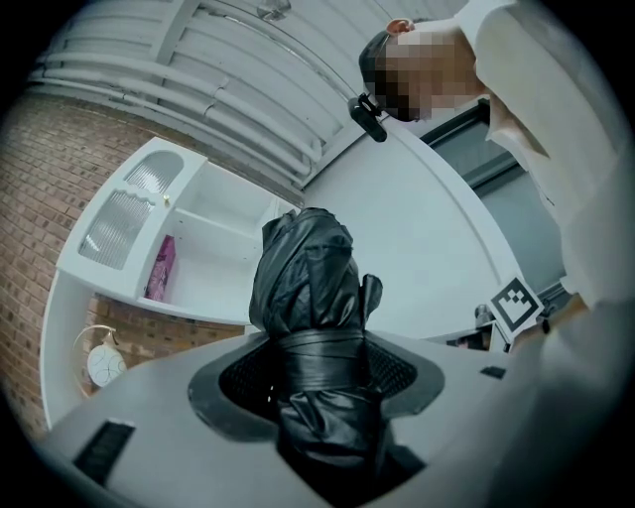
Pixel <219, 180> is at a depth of 62.7 centimetres.
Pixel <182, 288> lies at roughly 51.0 centimetres from the camera.
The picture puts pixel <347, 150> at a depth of 124.1 centimetres.
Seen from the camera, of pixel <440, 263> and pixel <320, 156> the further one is pixel <320, 156>.
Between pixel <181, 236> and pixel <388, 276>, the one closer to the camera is pixel <181, 236>.
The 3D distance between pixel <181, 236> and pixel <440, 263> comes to 109.0 centimetres.
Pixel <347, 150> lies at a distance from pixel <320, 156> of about 29.4 centimetres.
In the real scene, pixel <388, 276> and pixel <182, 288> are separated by 94.6 centimetres, point to point.
